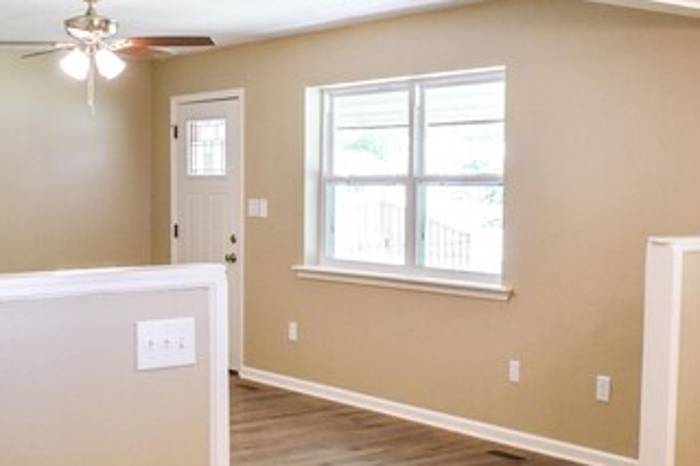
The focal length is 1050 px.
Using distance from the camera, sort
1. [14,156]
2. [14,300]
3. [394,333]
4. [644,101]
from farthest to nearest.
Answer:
[14,156]
[394,333]
[644,101]
[14,300]

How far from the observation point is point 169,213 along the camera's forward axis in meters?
8.18

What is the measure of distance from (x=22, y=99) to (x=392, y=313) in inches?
133

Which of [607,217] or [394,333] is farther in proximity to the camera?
[394,333]

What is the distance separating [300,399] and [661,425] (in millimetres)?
3101

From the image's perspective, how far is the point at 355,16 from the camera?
243 inches

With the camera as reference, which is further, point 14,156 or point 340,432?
point 14,156

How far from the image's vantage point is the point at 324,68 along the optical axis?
6.66 meters

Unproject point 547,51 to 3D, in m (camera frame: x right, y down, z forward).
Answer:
(1.00, -0.91, 5.37)

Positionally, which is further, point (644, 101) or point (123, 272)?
point (644, 101)

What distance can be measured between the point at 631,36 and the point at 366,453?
7.93 ft

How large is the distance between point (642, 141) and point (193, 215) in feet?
12.8

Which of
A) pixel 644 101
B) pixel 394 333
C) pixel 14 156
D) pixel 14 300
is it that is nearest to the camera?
pixel 14 300

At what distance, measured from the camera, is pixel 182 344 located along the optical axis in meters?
2.66

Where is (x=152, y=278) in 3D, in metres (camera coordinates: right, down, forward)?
(-0.49, 0.11, 2.59)

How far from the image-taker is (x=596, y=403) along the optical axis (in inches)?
204

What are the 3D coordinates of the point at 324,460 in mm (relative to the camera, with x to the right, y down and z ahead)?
(-125, 1129, 5163)

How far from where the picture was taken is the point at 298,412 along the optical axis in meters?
6.24

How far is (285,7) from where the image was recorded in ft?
19.2

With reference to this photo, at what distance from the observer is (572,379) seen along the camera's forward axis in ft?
17.3

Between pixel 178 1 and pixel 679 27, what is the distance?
8.44 feet

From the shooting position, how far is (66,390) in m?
2.47

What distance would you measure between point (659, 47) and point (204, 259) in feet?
13.2
